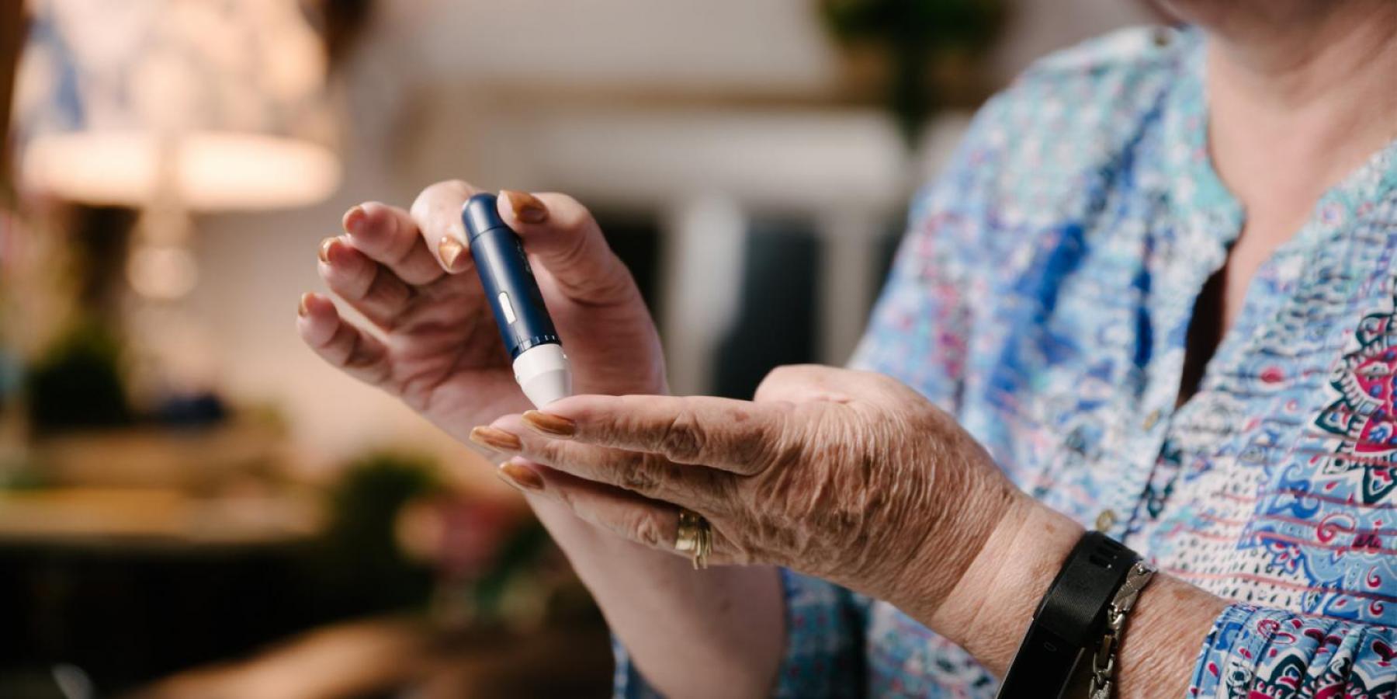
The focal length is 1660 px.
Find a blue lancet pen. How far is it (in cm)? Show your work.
Pixel: (517, 302)
Endpoints: (475, 196), (553, 400)
Size in pixels = √((553 - 475)² + (400 - 196)²) = 218 px
Actual size ≈ 7.7 cm
Depth = focal length · actual size / size in pixels = 1660 · 7.7 / 218 = 58.6 cm
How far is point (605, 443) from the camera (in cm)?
52.8
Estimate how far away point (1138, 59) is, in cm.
77.9
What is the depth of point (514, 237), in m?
0.593
